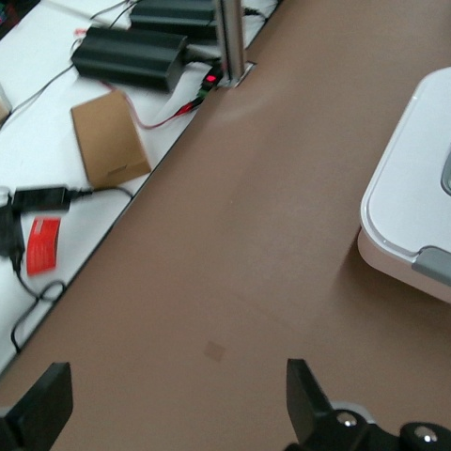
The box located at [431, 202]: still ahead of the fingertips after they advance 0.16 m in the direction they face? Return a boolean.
True
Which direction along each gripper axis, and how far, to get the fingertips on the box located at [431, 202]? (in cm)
It's 30.4 cm to the right, 7.0 cm up and 31.1 cm forward in the gripper's frame.
